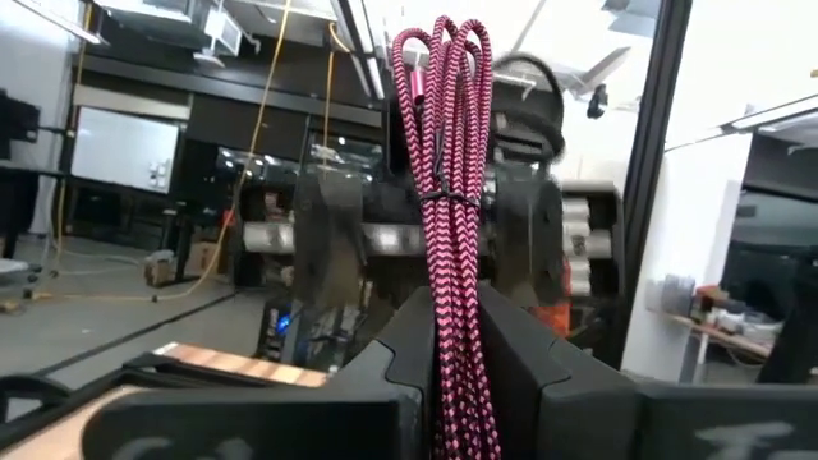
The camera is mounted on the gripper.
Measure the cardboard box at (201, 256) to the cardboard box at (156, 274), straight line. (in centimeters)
Straight line: 47.3cm.
